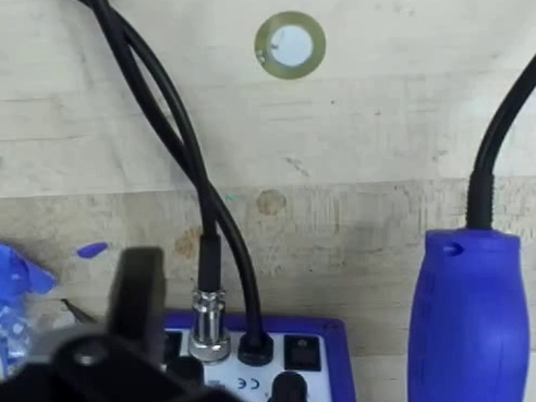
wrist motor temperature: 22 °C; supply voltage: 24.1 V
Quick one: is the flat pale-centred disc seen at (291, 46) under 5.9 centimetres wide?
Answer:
Yep.
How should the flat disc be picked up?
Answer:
Grip it gently by its edges, since it looks thin and could bend or crack.
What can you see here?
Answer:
A wooden surface with a round disc, black cables, a blue-edged control box, a blue handheld tool and some blue scraps.
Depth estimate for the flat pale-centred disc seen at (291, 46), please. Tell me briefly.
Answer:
The camera is separated from the flat pale-centred disc seen at (291, 46) by 30.4 centimetres.
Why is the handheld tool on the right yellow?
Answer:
It isn't yellow; it's blue.
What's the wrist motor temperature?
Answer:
The wrist motor temperature is 22 °C.
